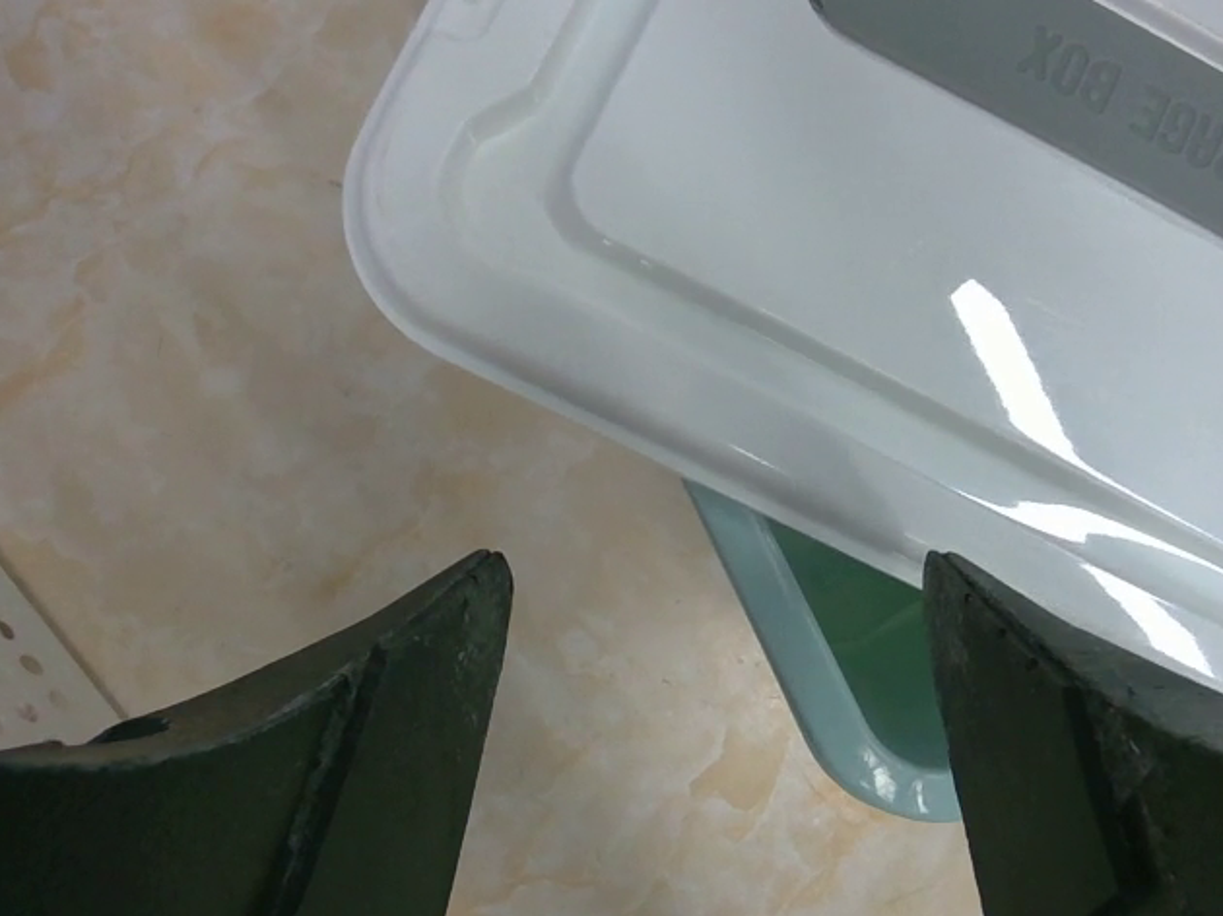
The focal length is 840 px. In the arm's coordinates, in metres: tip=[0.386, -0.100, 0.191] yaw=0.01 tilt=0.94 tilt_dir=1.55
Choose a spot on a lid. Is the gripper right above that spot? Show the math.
Lid: pixel (781, 247)
Where the gripper would land: (692, 546)
Gap right in the image ≈ 0.015 m
Gap up in the image ≈ 0.062 m
Image right, in the arm's axes = (cos(yaw), sin(yaw)) = (cos(0.01), sin(0.01)) = (1.000, 0.010)
Image up, in the arm's axes = (-sin(yaw), cos(yaw)) = (-0.010, 1.000)
Move = gap right × image right + gap up × image up = 0.015 × (1.000, 0.010) + 0.062 × (-0.010, 1.000) = (0.014, 0.062) m
Goal = tip + move = (0.386, -0.100) + (0.014, 0.062) = (0.400, -0.038) m
Length of the move = √(0.014² + 0.062²) = 0.064 m
Lined up (within 0.02 m)? 0.064 ≥ 0.02, so no
